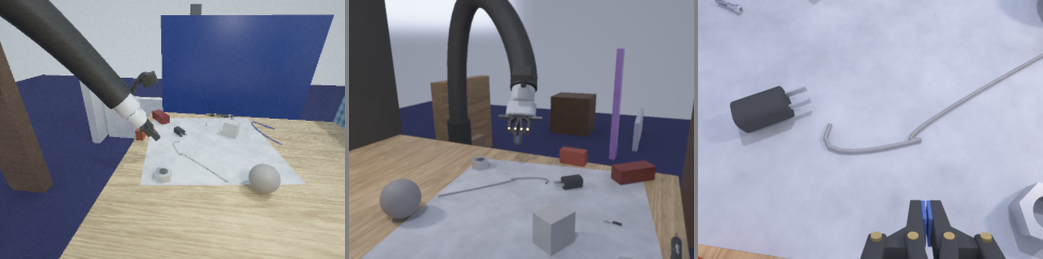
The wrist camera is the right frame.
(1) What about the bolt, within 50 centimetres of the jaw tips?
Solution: yes
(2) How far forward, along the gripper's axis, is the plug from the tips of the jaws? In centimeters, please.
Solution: 7.7
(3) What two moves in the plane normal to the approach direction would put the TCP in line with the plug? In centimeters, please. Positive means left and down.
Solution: [12.1, -4.2]
